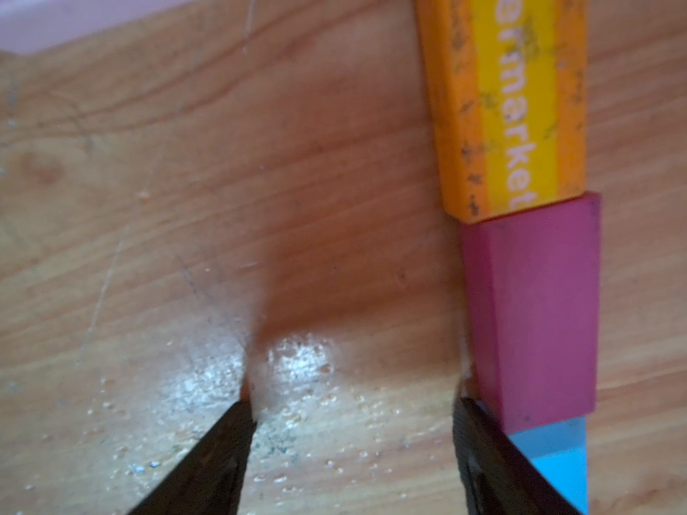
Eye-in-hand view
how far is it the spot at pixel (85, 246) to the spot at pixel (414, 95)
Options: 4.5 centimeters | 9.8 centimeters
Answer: 9.8 centimeters
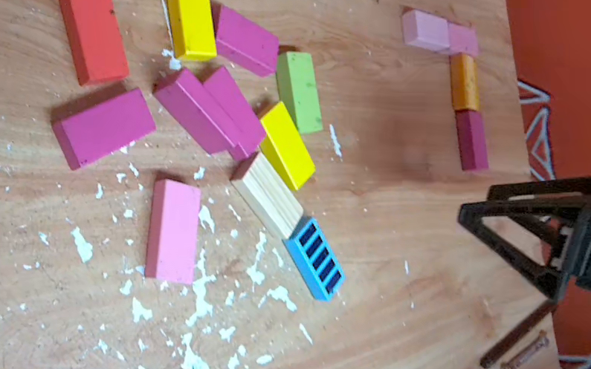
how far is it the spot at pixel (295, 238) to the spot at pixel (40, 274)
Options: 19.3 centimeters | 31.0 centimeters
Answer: 19.3 centimeters
